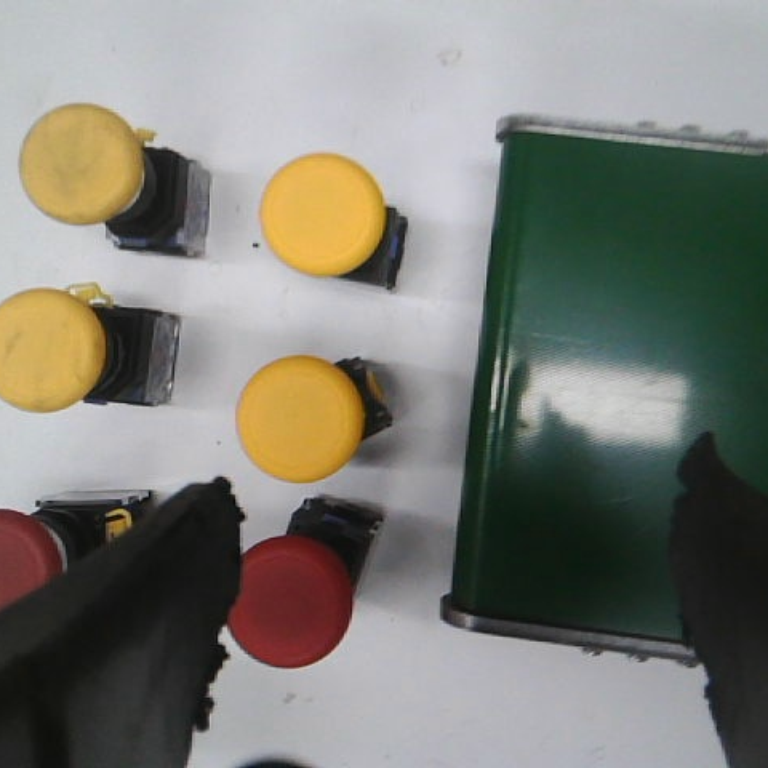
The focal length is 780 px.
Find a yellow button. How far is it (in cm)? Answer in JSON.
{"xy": [301, 407], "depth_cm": 23.5}
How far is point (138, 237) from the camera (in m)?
0.284
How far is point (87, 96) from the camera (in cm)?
31.9
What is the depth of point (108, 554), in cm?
9.2
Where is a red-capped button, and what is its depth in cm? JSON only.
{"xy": [290, 615], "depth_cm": 23.3}
